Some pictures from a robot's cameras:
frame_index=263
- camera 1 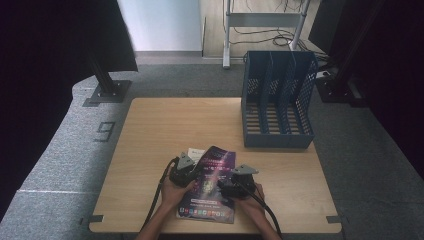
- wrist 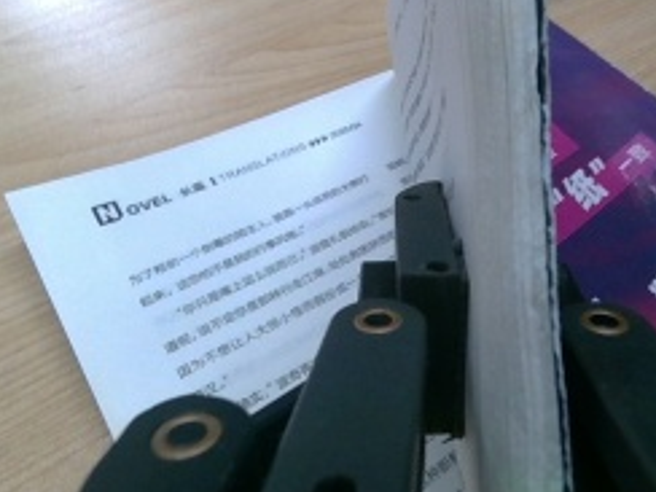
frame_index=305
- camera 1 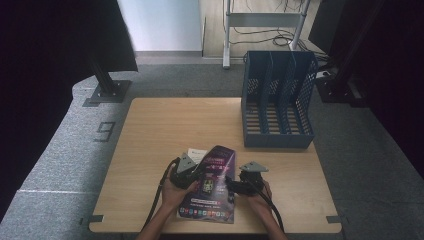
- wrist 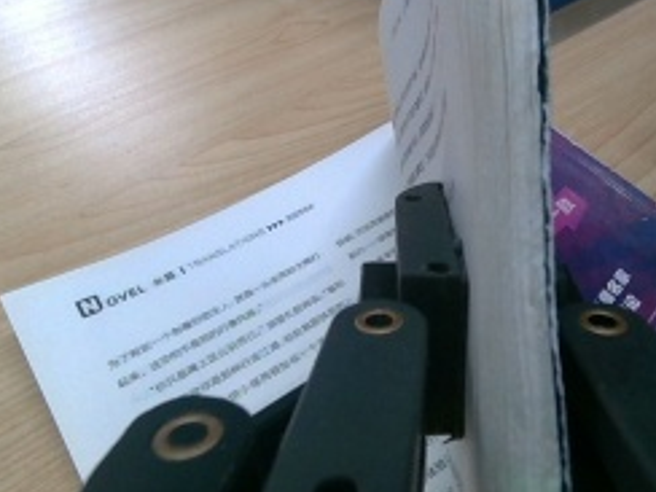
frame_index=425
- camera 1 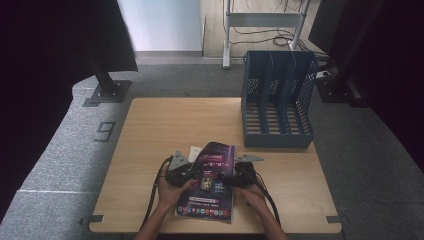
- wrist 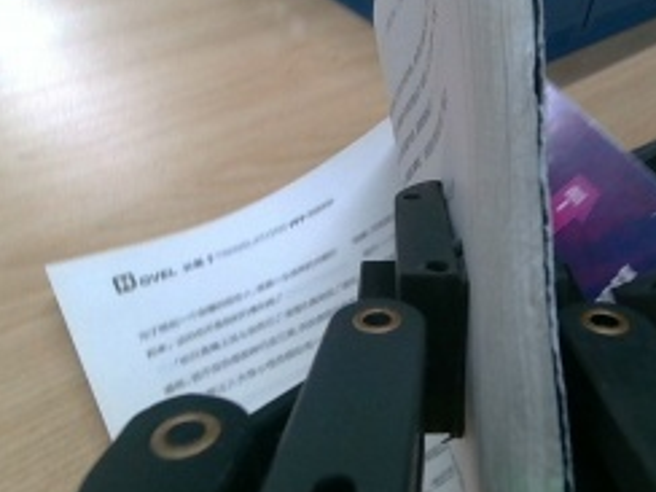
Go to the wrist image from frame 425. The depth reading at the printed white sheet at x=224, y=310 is 197 mm.
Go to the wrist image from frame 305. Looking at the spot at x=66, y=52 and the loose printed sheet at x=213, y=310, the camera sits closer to the loose printed sheet at x=213, y=310.
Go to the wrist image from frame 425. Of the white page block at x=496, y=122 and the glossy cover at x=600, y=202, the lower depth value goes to the white page block.
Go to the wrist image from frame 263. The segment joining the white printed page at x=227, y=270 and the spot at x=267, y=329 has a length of 21 mm.
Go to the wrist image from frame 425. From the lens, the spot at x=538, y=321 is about 64 mm away.
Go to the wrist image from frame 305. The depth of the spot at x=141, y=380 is 173 mm.
